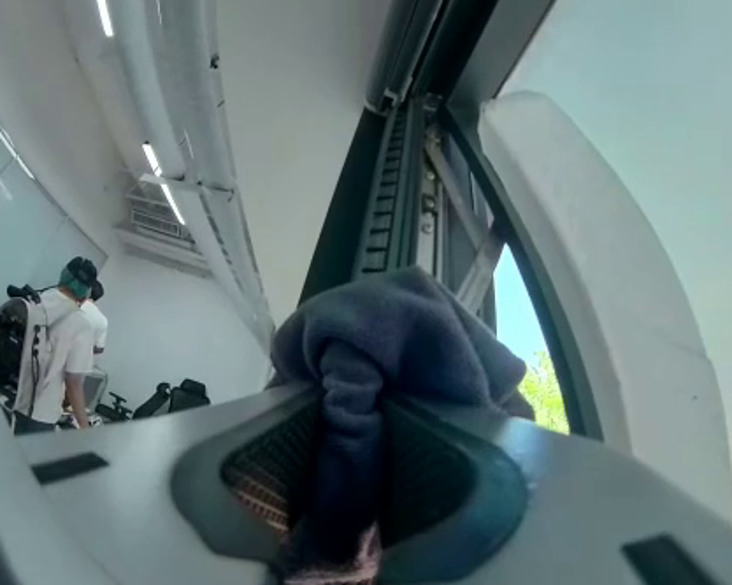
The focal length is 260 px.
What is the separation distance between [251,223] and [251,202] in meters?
0.095

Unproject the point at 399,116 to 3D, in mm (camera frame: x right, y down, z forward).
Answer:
(34, -169, 222)

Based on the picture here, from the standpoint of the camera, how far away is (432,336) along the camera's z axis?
10.0 cm

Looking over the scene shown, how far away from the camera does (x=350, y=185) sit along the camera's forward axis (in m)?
0.217

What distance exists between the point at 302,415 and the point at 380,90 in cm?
27.7

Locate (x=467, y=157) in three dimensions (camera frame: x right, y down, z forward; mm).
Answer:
(97, -125, 220)

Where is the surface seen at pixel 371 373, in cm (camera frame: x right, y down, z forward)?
(0.2, 3.1, 10.0)

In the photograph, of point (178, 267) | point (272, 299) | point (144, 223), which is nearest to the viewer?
point (272, 299)

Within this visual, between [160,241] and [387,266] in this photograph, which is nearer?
[387,266]

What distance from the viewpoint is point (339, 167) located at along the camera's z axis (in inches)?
18.55

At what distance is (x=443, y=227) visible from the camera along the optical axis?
0.630ft

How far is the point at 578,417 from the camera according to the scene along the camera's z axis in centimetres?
14.7

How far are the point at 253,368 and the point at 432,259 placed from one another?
3772 millimetres

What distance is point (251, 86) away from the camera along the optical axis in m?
0.327

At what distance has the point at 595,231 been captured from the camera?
155mm

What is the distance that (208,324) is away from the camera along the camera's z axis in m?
3.484

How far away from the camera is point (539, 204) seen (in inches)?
7.33

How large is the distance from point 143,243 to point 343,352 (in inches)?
183.45

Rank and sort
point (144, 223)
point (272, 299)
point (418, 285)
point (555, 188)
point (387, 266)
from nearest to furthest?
point (418, 285) < point (387, 266) < point (555, 188) < point (272, 299) < point (144, 223)

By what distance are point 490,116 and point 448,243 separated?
14.6 cm

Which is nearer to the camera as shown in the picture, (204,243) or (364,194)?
(364,194)

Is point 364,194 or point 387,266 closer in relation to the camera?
point 387,266

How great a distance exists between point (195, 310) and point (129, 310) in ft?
3.586
